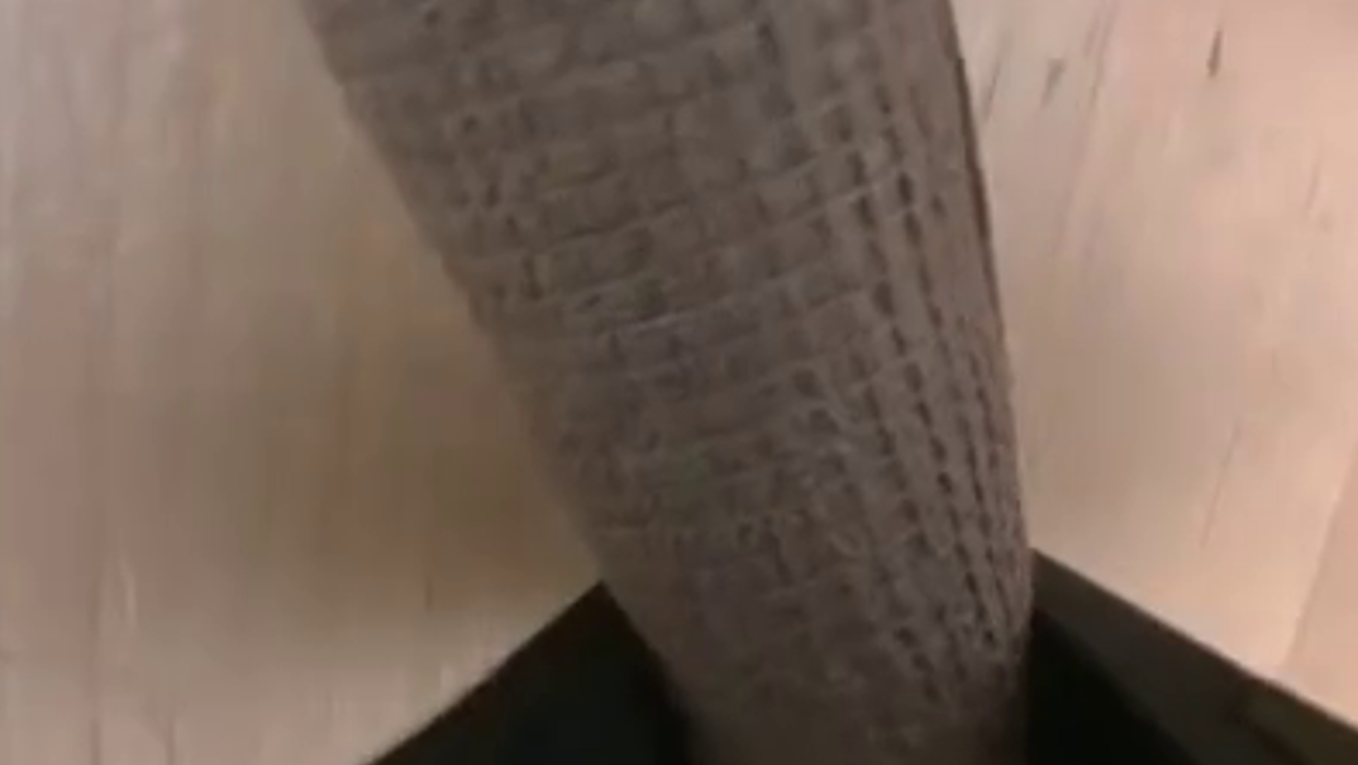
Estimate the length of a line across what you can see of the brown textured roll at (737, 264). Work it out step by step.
Actual size ≈ 3.0 cm
Edge pixels: (510, 371), (971, 154)
Apparent size = √((971 − 510)² + (371 − 154)²) = 510 px
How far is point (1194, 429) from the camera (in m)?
0.12
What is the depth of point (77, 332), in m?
0.09
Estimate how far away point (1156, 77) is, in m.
0.11
